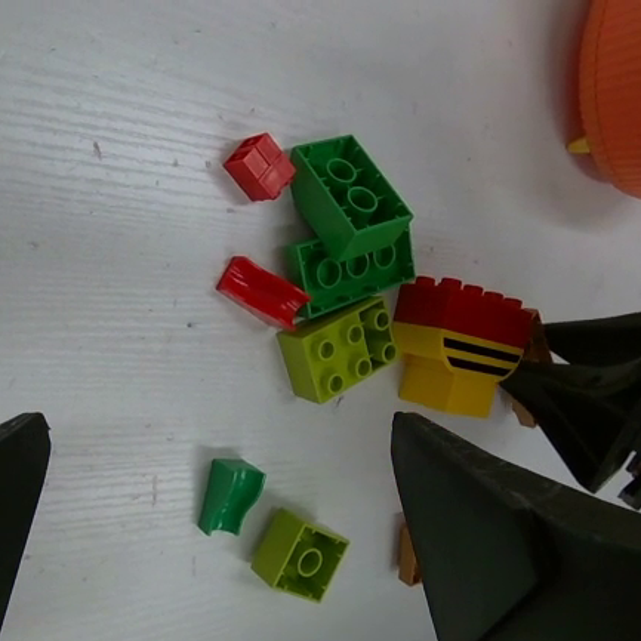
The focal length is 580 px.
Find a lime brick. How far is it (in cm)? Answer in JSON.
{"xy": [298, 555], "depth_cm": 25.7}
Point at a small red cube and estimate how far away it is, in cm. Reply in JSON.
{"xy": [258, 166], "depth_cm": 22.0}
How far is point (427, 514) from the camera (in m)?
0.123
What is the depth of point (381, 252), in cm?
26.6
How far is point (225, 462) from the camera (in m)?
0.247
